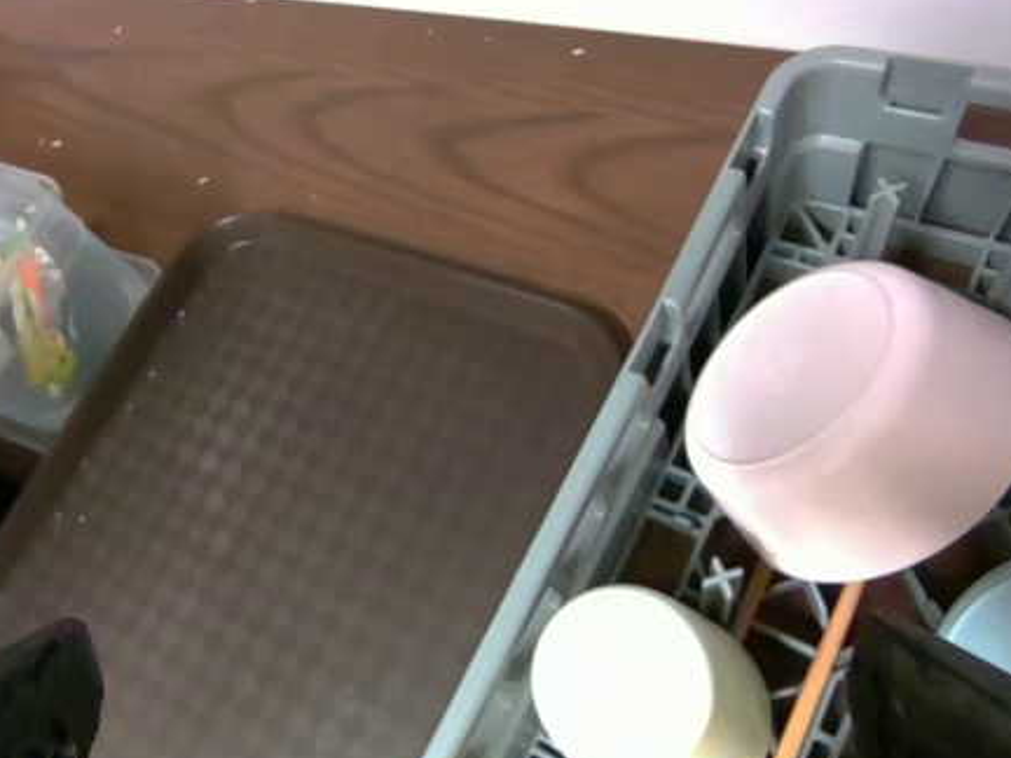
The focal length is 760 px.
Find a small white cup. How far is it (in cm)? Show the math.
Pixel: (864, 419)
Endpoints: (748, 533), (976, 304)
Apparent size = √((976 - 748)² + (533 - 304)²) = 323 px
Physical size ≈ 10.2 cm
Distance from the camera = focal length × physical size / apparent size = 760 × 10.2 / 323 = 24.0 cm
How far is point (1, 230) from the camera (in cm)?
51.2
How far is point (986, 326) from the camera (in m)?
0.237
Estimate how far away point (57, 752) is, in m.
0.084
